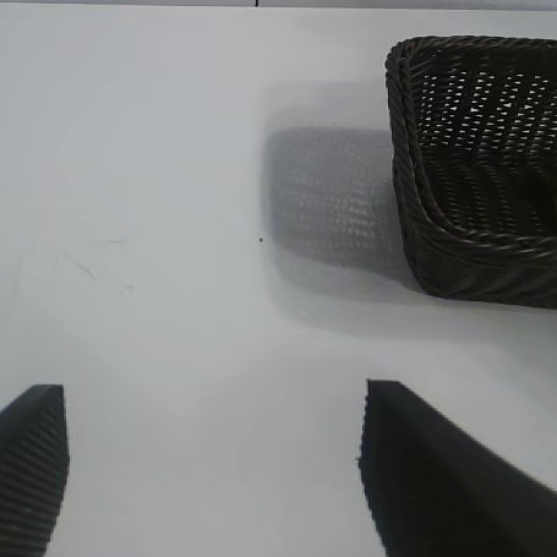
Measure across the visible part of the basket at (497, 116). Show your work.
Physical span ~ 19.1 cm
Edges: (495, 38), (495, 301)
Span in the image = 301 - 38 = 263 px
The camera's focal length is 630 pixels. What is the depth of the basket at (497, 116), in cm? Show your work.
Distance = focal length * physical span / span in the image = 630 * 19.1 / 263 = 45.8 cm
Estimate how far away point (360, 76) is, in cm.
59.1
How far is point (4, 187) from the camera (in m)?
0.487
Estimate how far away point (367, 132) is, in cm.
54.2
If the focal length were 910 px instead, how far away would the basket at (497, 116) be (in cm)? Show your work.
Distance = focal length * physical span / span in the image = 910 * 19.1 / 263 = 66.1 cm
